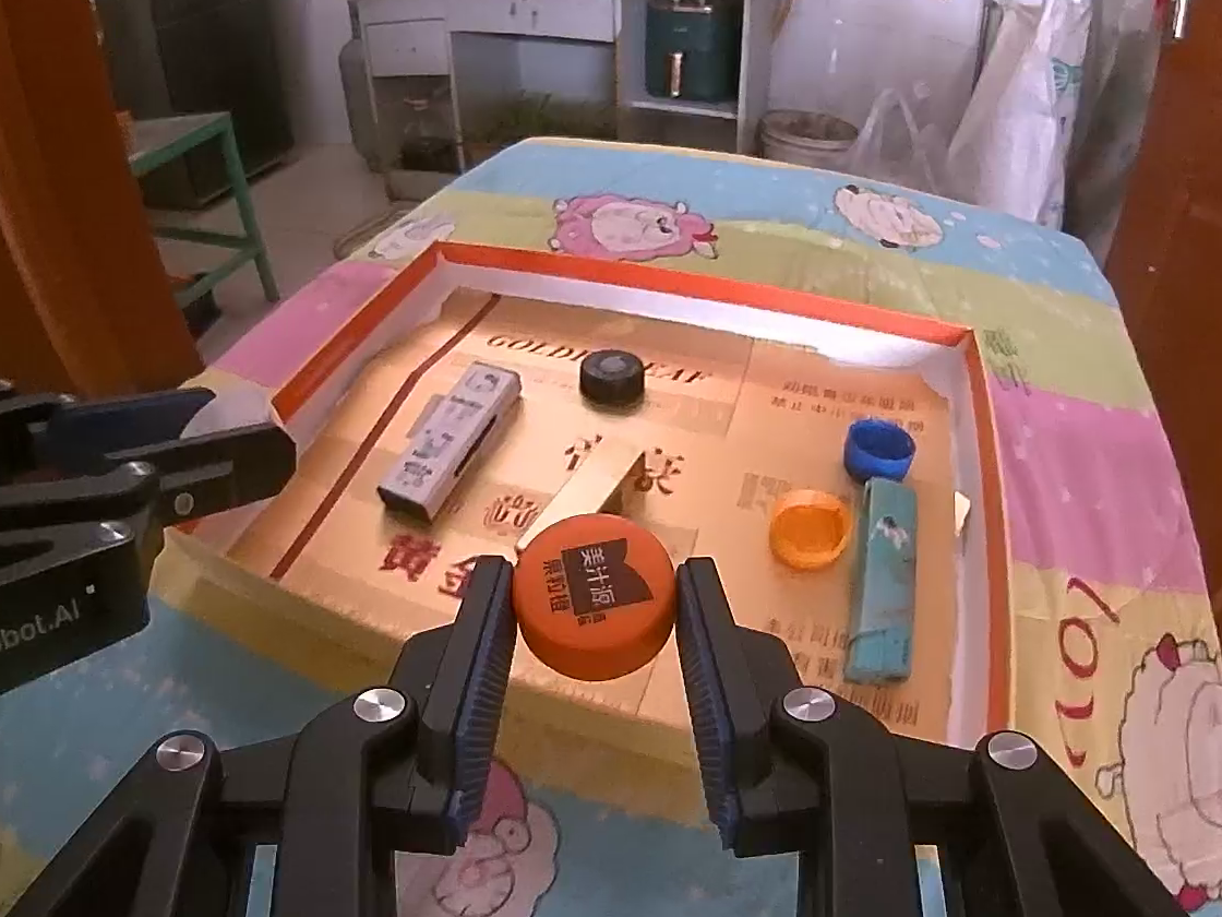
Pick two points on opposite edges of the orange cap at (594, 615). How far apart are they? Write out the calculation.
Actual span ≈ 3.1 cm
Opposite edges: (594, 512), (594, 682)
Apparent span = 682 - 512 = 170 px
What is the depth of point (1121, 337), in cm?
35.4
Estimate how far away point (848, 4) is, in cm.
158.7
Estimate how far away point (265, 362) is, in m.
0.341
